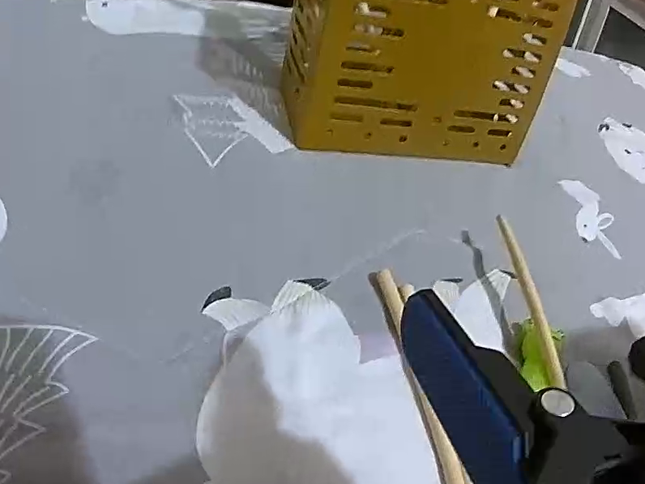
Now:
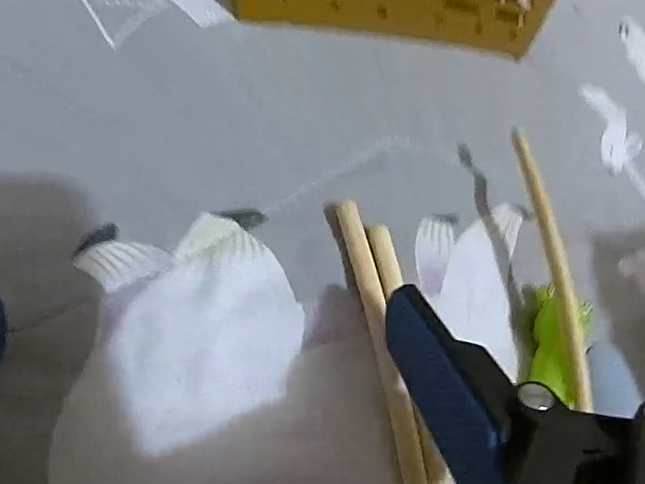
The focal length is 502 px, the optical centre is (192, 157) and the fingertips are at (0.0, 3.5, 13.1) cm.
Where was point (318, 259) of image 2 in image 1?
[366, 308]
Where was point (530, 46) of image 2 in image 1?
[518, 153]
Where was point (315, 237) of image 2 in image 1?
[363, 294]
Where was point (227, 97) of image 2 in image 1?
[297, 204]
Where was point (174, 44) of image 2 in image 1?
[256, 166]
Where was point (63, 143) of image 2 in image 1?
[187, 234]
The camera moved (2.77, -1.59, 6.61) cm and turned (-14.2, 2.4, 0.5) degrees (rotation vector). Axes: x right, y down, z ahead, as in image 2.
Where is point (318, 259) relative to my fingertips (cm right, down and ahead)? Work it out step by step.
Match in image 1: (366, 308)
Lens distortion: too large to triangulate
Estimated depth ≈ 13.4 cm
Right of the camera ≈ 3.5 cm
Down from the camera ≈ 2.8 cm
Offset = (right, down, depth) − fingertips = (3.5, 2.8, 13.4) − (0.0, 3.5, 13.1) = (3.5, -0.7, 0.3) cm
Would the fingertips close on that exact spot? maybe
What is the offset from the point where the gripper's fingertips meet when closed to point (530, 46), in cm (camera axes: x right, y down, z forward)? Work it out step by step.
Match in image 1: (518, 153)
Lens distortion: large, but it mostly cancels out here
With the camera's turn undone = (518, 153) rotated by (14.2, -2.4, -0.5) degrees = (499, 25)
Shift in x = 499 − 530 = -31 px
Pixels from centre = 499 − 192 = 307 px
Depth = (focal length × move right − pixels from centre × move ahead) ÷ shift = (502 × 2.77 − 307 × 6.61) ÷ (-31) = (1390.54 − 2029.27) ÷ (-31) = -638.73 ÷ (-31) = 20.6 cm
Right of the camera ≈ 17.0 cm
Down from the camera ≈ -5.6 cm
Offset = (right, down, depth) − fingertips = (17.0, -5.6, 20.6) − (0.0, 3.5, 13.1) = (17.0, -9.1, 7.5) cm
Would the fingertips close on that exact spot? no
